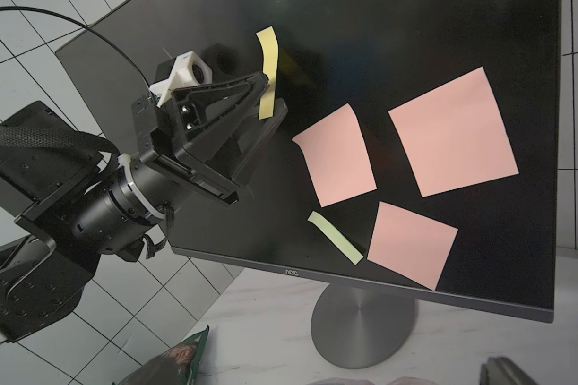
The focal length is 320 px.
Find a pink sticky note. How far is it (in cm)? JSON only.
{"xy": [449, 124], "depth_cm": 25.1}
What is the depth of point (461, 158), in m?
0.26
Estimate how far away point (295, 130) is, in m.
0.33
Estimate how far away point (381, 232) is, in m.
0.34
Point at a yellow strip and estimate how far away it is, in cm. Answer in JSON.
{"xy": [316, 218], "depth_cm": 37.8}
